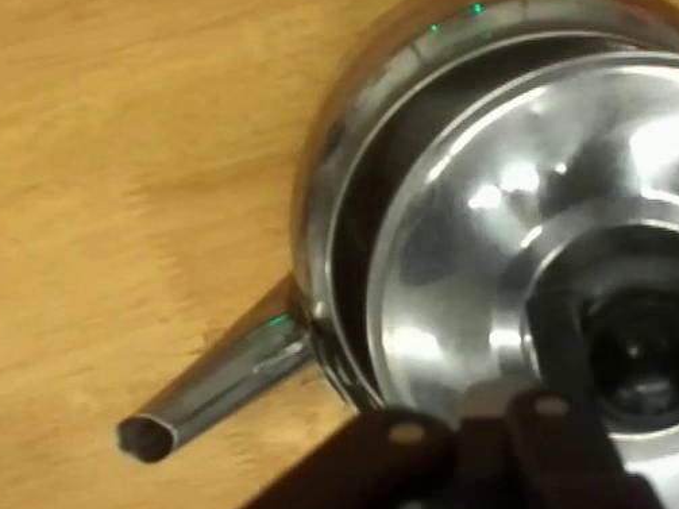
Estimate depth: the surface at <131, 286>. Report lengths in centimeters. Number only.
28.7

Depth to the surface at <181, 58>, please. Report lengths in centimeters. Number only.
26.4

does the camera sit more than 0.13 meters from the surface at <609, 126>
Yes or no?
yes

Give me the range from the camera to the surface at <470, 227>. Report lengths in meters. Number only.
0.171

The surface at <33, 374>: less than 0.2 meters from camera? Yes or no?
no

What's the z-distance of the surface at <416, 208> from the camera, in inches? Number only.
6.7

